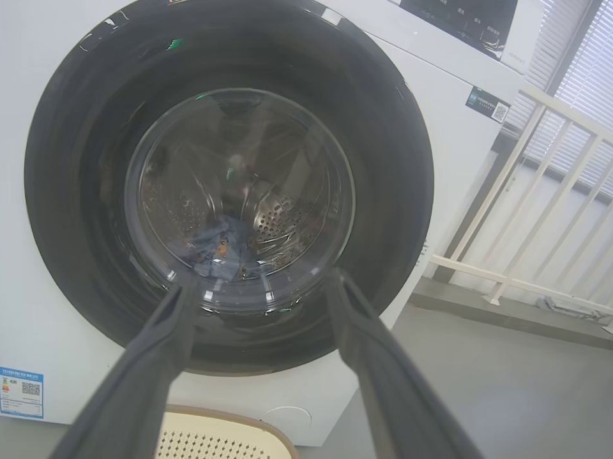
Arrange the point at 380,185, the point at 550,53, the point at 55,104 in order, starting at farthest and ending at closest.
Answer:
the point at 550,53, the point at 380,185, the point at 55,104

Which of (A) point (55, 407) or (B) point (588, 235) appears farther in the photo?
(B) point (588, 235)

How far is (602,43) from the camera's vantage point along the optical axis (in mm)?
1289

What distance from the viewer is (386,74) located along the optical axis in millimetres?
330

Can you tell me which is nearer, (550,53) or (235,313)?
(235,313)

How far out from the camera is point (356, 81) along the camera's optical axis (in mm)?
332

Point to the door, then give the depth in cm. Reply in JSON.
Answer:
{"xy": [75, 192], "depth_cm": 31.1}

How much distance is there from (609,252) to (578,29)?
43.42 inches

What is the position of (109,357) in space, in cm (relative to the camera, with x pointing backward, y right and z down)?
(-42.7, -28.9, 19.0)

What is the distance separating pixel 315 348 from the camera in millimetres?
450

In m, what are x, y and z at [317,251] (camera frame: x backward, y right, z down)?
(-0.461, 0.016, 0.032)

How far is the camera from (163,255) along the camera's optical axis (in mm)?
421

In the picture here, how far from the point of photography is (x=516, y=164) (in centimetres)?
140.0

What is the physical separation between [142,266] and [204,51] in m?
0.270

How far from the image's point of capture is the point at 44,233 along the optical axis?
311 mm

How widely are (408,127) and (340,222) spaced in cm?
14.8

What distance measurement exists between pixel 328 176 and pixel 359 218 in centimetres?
6.9

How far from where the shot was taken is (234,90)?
1.079ft
